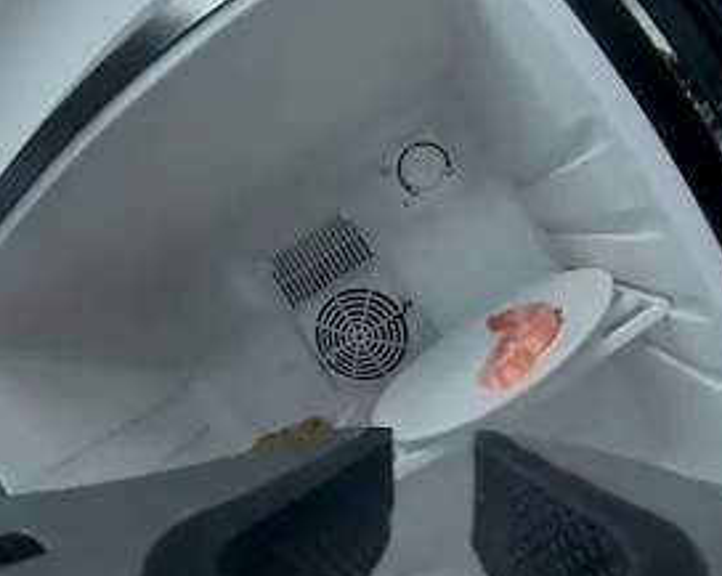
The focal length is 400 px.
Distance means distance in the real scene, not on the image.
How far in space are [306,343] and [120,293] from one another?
15.9 cm

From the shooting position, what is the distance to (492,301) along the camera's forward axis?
1.057 feet

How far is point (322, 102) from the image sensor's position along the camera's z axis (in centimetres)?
21.5

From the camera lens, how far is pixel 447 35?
0.629ft

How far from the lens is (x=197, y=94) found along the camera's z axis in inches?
6.22

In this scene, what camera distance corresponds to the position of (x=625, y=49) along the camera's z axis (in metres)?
0.101

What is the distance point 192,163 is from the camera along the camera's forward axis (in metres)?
0.203

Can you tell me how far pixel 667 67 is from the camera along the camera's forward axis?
0.322ft

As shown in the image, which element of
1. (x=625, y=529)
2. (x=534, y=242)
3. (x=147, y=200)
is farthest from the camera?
(x=534, y=242)

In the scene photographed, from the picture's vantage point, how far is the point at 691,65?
7.1 centimetres

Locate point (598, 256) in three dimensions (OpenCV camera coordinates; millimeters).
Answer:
(134, -16, 201)

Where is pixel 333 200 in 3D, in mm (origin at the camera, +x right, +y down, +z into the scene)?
(-25, -75, 343)

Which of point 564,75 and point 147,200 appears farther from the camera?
point 147,200

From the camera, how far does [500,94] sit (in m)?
0.188

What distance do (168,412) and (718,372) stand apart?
38.2 centimetres

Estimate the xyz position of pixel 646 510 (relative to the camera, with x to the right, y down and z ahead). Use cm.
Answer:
(5.0, 4.3, 5.8)

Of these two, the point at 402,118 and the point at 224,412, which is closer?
the point at 402,118

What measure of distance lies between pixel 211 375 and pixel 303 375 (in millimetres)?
94

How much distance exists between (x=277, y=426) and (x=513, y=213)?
29.1cm

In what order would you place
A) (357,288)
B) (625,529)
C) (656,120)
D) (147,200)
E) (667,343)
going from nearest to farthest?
(625,529)
(656,120)
(667,343)
(147,200)
(357,288)

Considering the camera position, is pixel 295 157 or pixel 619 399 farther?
pixel 619 399

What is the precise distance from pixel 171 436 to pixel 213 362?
0.279ft

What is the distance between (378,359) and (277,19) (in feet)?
0.879
